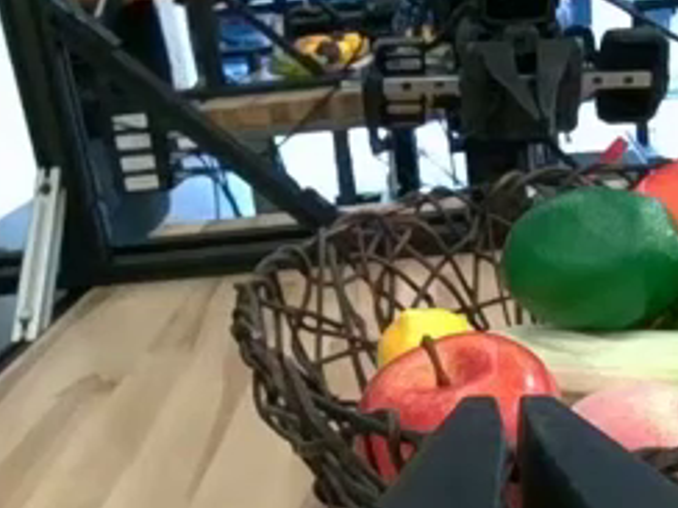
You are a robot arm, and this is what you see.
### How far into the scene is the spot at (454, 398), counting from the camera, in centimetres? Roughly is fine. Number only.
30

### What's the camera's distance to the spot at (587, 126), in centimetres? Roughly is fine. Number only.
61

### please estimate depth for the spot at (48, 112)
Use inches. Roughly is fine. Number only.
30

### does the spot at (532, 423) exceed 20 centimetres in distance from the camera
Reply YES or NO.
NO

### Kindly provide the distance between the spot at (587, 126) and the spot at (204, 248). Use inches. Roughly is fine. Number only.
14

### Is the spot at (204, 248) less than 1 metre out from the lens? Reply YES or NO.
YES

